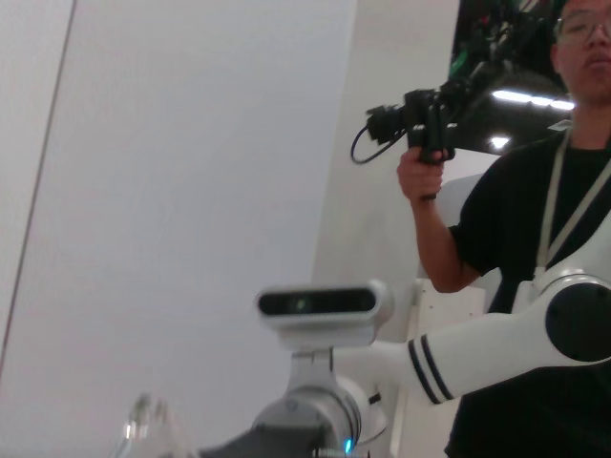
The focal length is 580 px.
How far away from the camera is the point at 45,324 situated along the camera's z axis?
2.557 ft

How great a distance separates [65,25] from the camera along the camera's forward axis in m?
0.810

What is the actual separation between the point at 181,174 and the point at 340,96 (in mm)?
251

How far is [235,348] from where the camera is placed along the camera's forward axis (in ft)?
2.584

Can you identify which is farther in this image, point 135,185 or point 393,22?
point 393,22

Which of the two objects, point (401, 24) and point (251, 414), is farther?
point (401, 24)

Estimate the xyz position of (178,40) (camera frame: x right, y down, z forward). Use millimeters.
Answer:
(-170, -270, 824)

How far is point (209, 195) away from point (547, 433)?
63.5 centimetres

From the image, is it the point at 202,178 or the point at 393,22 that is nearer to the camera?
the point at 202,178

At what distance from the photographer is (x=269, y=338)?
791 millimetres

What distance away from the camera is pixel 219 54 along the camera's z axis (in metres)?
0.826

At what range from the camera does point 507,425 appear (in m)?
0.959

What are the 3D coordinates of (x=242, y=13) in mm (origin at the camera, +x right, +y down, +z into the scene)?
(-81, -310, 833)

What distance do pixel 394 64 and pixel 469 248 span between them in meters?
0.878

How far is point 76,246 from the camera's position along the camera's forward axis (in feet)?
2.598

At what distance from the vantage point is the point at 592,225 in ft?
2.948

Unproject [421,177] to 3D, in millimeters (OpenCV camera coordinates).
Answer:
(197, -87, 939)

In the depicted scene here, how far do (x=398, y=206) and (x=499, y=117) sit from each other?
227.6cm

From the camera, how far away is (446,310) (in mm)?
1722

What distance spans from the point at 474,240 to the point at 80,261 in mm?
669

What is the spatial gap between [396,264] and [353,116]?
1.490 feet
